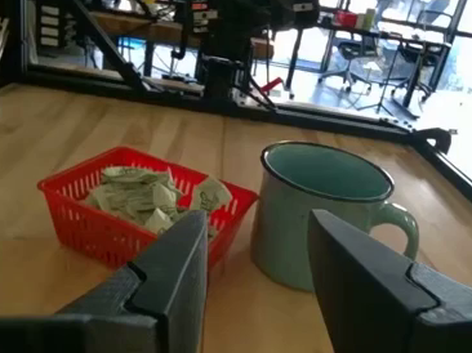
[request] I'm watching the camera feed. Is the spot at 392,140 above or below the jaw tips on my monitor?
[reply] above
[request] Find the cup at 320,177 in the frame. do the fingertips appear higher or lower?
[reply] lower
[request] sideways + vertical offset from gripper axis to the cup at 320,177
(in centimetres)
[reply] right by 7.7 centimetres, down by 9.6 centimetres
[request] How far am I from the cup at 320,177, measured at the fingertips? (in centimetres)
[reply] around 29.5 centimetres
